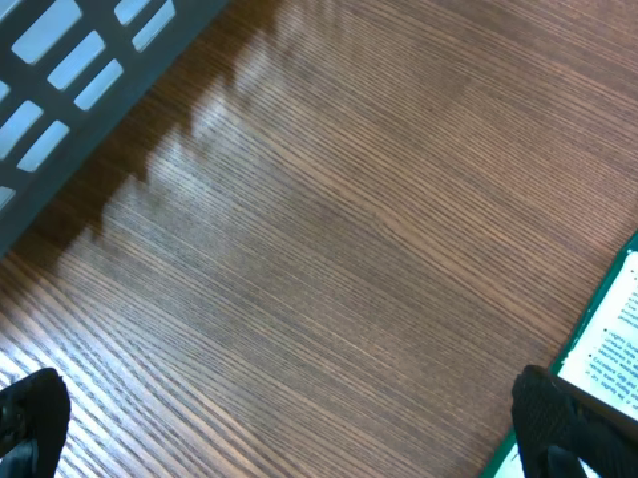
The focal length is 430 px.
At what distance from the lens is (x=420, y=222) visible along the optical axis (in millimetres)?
234

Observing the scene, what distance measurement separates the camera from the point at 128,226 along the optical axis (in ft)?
0.754

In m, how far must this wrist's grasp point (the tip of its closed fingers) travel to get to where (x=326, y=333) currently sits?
0.131

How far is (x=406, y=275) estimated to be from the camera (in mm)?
230

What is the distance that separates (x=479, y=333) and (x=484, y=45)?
0.161m

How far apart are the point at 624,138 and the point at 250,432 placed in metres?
0.254

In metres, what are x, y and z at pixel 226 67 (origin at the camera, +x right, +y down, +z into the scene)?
(-0.053, -0.099, 0.244)

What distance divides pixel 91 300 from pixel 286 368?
111mm

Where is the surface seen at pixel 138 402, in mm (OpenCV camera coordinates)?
(-94, 85, 217)

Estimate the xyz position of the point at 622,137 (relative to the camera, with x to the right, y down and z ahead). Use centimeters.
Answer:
(16.5, -5.5, 24.3)

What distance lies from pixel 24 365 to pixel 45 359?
12 mm

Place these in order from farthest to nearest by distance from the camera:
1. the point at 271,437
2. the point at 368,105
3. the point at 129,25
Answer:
the point at 368,105, the point at 271,437, the point at 129,25

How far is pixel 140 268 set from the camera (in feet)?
0.745

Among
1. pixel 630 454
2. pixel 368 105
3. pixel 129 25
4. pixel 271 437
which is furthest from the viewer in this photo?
pixel 368 105

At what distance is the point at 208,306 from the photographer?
8.87 inches

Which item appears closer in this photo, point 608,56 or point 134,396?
point 134,396

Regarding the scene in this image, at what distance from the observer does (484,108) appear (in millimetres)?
244

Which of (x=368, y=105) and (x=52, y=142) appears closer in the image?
(x=52, y=142)

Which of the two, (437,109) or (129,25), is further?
(437,109)

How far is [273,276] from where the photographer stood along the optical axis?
0.749 feet

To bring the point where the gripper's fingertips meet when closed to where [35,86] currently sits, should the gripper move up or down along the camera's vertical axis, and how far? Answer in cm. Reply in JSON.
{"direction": "up", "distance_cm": 9.2}

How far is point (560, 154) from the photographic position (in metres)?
0.241

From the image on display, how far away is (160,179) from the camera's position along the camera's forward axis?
0.768 feet

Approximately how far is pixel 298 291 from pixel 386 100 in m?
0.117

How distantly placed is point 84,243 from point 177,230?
0.170 feet

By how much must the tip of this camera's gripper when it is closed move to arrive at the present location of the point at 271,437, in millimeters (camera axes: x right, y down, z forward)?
(-18, 67, 122)

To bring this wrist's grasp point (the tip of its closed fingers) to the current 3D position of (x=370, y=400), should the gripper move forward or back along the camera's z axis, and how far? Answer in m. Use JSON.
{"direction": "forward", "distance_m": 0.126}
